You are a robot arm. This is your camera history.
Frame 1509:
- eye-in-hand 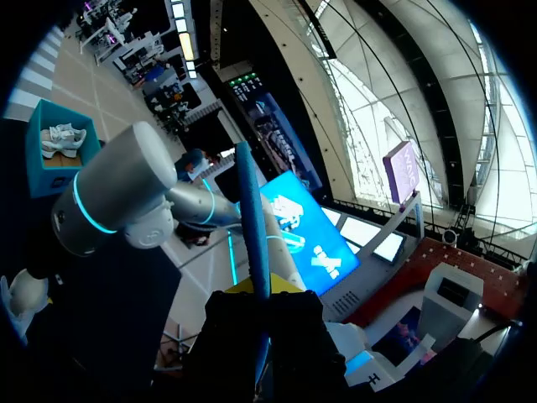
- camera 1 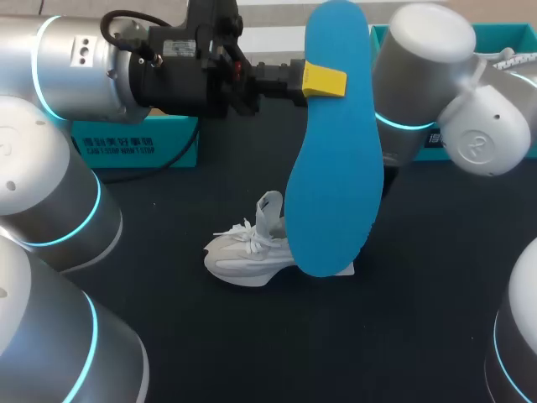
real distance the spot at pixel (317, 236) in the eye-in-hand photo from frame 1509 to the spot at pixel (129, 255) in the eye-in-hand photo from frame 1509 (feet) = 4.2
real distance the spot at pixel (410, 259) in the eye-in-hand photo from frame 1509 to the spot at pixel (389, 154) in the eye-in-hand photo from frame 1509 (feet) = 5.2
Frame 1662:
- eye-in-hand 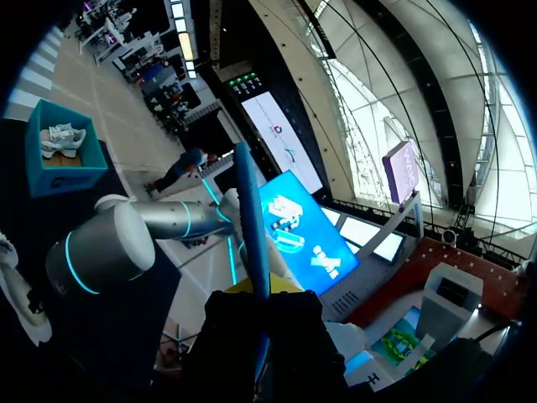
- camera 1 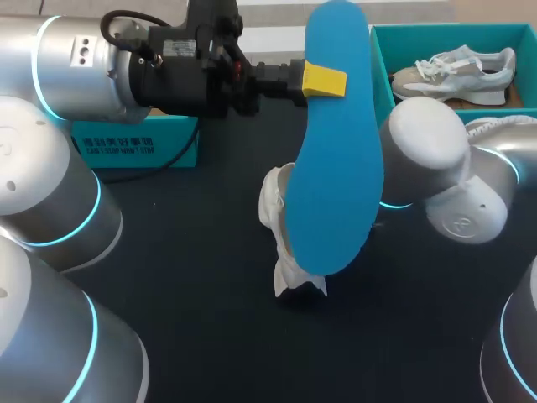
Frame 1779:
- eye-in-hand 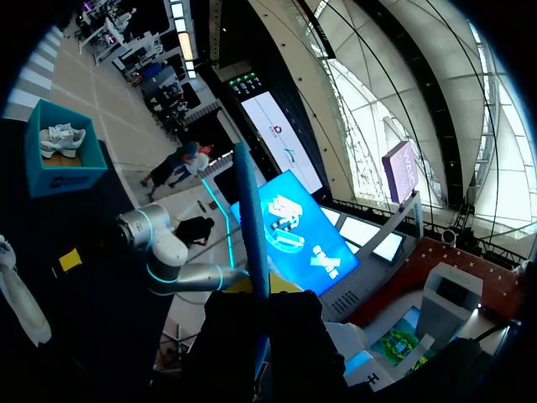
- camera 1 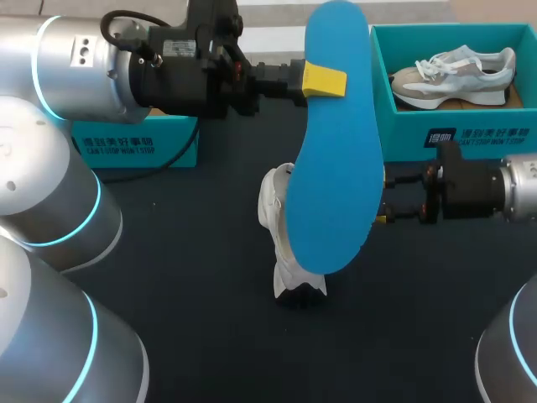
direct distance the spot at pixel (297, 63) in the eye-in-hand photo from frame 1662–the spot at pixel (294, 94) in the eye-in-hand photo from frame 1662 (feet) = 3.9
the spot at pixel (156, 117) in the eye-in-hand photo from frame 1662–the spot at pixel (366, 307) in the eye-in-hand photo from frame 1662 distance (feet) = 25.1
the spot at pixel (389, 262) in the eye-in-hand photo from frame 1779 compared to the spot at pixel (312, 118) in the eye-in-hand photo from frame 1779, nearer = spot at pixel (389, 262) in the eye-in-hand photo from frame 1779
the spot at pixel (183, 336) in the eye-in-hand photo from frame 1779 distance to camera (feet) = 4.3
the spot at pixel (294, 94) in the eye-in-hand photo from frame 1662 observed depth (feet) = 17.1
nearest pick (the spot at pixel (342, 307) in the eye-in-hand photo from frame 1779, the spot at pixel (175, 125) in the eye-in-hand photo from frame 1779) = spot at pixel (342, 307) in the eye-in-hand photo from frame 1779
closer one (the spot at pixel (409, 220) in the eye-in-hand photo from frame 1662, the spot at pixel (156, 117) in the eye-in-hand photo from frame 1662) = spot at pixel (409, 220) in the eye-in-hand photo from frame 1662
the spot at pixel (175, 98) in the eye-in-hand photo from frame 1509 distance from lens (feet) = 17.1
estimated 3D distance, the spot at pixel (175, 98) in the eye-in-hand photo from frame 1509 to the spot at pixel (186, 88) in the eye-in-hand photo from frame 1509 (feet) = 2.1
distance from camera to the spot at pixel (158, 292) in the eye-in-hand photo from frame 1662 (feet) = 2.0
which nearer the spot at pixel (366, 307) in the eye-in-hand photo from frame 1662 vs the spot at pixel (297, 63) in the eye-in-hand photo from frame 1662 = spot at pixel (366, 307) in the eye-in-hand photo from frame 1662
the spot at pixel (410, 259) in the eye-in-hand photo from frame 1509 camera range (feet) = 6.2
